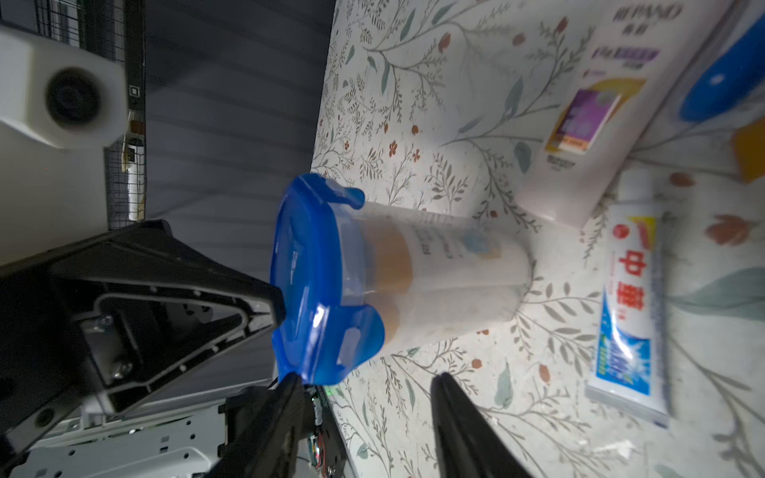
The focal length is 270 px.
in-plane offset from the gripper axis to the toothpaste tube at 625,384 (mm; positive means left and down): -119, 27
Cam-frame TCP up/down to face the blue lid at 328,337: up
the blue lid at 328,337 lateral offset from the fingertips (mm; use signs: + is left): 16
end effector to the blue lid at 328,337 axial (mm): 9
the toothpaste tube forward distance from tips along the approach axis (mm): 22
